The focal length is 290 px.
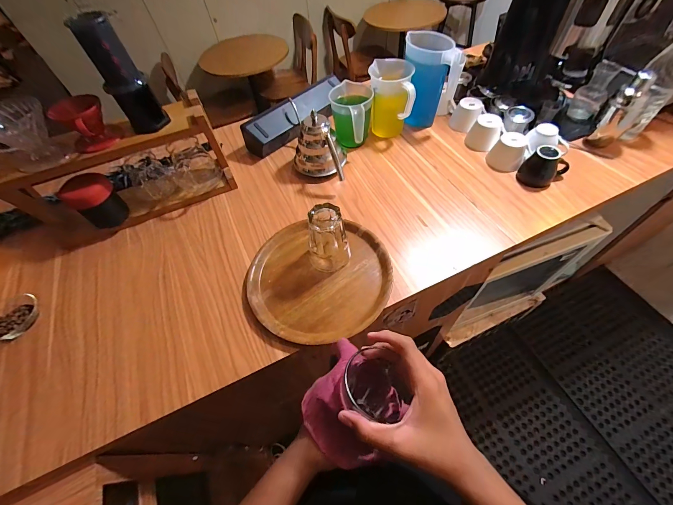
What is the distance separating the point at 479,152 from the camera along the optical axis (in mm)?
804

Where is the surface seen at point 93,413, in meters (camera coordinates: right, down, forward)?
(-0.415, 0.276, 0.499)

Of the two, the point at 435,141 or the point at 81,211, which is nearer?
the point at 81,211

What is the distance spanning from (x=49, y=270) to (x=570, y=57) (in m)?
1.350

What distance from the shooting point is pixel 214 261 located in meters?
0.657

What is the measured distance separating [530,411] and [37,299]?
1709mm

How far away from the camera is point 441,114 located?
2.961ft

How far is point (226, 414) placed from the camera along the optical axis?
85.5 cm

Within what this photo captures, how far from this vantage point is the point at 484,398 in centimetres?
129.4

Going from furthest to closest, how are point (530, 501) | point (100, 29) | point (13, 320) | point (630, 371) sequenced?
point (630, 371)
point (530, 501)
point (13, 320)
point (100, 29)

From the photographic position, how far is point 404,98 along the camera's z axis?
75.5 centimetres

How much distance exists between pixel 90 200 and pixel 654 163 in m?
1.352

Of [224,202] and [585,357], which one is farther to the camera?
[585,357]

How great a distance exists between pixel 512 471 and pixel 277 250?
51.01 inches

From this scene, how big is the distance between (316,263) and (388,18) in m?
2.383

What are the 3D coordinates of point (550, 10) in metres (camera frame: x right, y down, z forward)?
(0.537, -0.608, 0.732)

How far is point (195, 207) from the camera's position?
746 mm

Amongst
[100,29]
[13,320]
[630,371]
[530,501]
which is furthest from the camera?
[630,371]

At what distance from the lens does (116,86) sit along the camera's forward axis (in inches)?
21.27

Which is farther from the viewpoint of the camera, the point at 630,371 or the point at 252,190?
the point at 630,371

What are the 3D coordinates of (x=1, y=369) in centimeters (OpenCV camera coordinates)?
(-63.8, 22.3, 55.5)

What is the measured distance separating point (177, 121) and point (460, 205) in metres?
0.670

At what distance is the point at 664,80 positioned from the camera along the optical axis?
676 millimetres
